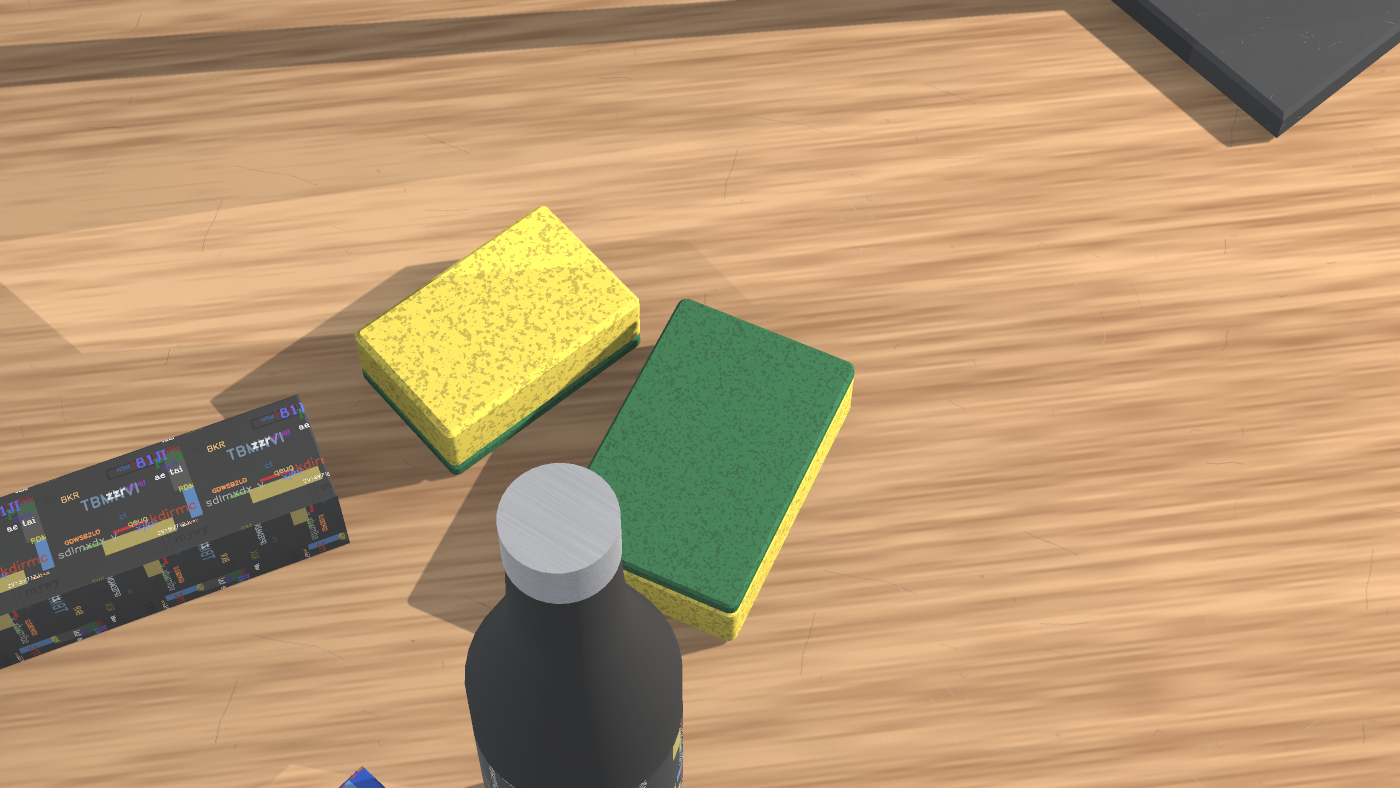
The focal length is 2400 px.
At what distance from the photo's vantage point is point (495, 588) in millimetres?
825

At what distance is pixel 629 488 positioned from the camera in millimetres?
812

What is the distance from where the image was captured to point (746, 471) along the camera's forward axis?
816mm

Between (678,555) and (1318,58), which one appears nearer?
(678,555)

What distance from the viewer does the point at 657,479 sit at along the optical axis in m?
0.81

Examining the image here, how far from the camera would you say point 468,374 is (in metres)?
0.83

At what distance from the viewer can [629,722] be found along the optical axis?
2.098ft

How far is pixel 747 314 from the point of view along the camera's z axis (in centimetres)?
88.1

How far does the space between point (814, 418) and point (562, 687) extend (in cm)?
22.7

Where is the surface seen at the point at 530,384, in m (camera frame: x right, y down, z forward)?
(-0.059, -0.003, 0.835)

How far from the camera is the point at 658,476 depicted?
0.81 metres

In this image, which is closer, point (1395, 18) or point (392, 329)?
point (392, 329)

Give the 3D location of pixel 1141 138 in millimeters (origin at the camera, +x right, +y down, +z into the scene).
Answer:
(170, -98, 922)

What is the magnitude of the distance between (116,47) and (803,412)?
0.32 metres

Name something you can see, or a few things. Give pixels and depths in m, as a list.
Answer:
- sponge [718,460]: 0.818 m

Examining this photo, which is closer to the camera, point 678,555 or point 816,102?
point 678,555

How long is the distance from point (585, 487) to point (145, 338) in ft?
1.12

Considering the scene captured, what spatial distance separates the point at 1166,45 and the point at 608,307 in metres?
0.26
